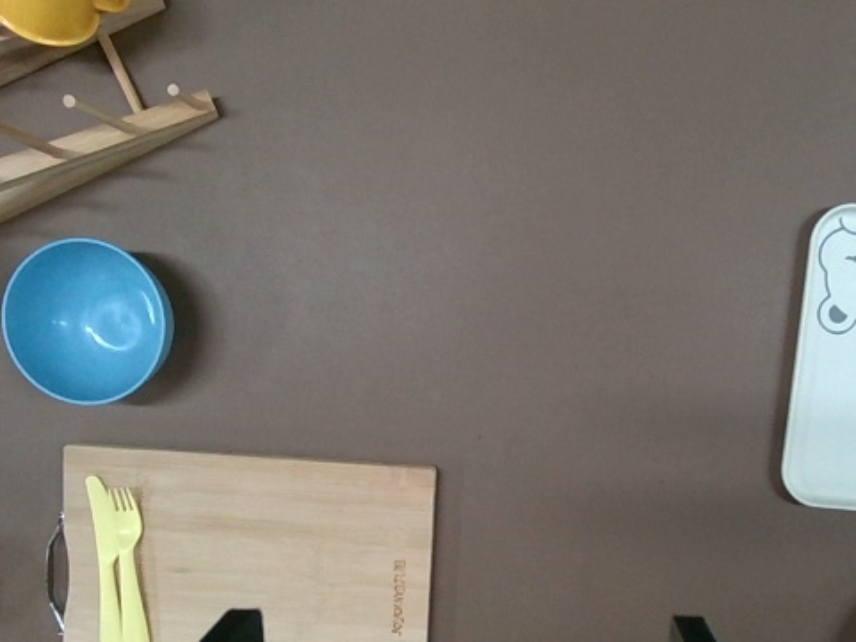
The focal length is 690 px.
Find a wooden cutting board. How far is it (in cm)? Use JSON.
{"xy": [317, 545], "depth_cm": 61.0}
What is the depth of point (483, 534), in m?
0.620
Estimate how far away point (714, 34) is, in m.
0.586
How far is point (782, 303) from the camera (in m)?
0.604
